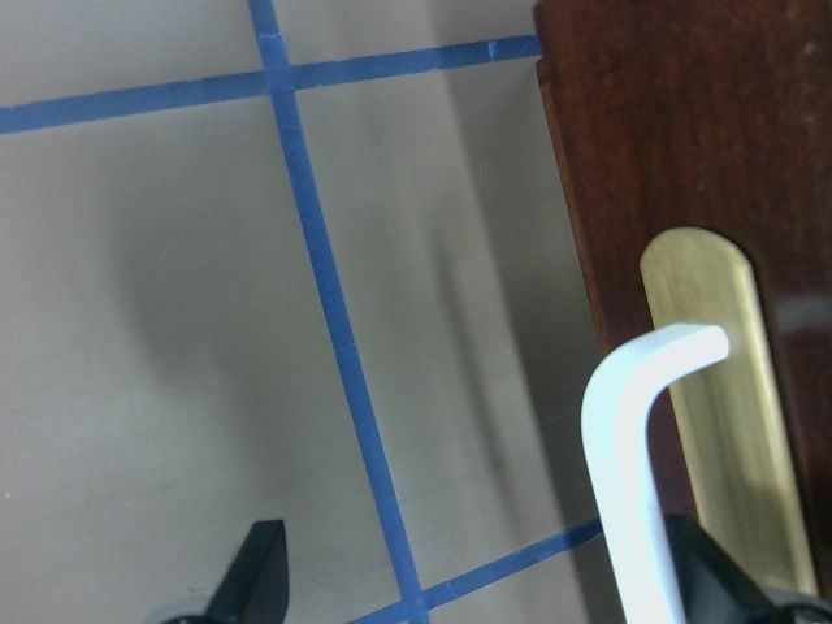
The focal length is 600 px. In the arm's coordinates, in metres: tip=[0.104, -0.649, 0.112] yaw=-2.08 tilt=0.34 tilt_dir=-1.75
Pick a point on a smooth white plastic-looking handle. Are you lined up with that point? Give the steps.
Smooth white plastic-looking handle: at (625, 384)
Going straight down, the gripper lands at: (368, 443)
Error right in the image ≈ 0.026 m
Error up in the image ≈ 0.041 m
Image right, in the arm's axes = (cos(yaw), sin(yaw)) = (cos(-2.08), sin(-2.08)) = (-0.487, -0.873)
Image up, in the arm's axes = (-sin(yaw), cos(yaw)) = (0.873, -0.487)
Move = error right * image right + error up * image up = 0.026 * (-0.487, -0.873) + 0.041 * (0.873, -0.487) = (0.023, -0.043) m
Goal = tip + move = (0.104, -0.649) + (0.023, -0.043) = (0.127, -0.692) m
Length of the move = sqrt(0.023^2 + (-0.043)^2) = 0.049 m
Lined up (within 0.02 m)? 0.049 >= 0.02, so no
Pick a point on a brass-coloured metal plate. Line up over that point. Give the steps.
Brass-coloured metal plate: at (697, 276)
Going straight down, the gripper lands at: (368, 443)
Error right in the image ≈ 0.053 m
Error up in the image ≈ 0.066 m
Image right, in the arm's axes = (cos(yaw), sin(yaw)) = (cos(-2.08), sin(-2.08)) = (-0.487, -0.873)
Image up, in the arm's axes = (-sin(yaw), cos(yaw)) = (0.873, -0.487)
Move = error right * image right + error up * image up = 0.053 * (-0.487, -0.873) + 0.066 * (0.873, -0.487) = (0.032, -0.078) m
Goal = tip + move = (0.104, -0.649) + (0.032, -0.078) = (0.136, -0.727) m
Length of the move = sqrt(0.032^2 + (-0.078)^2) = 0.084 m
Already lined up (within 0.02 m)? 0.084 >= 0.02, so no
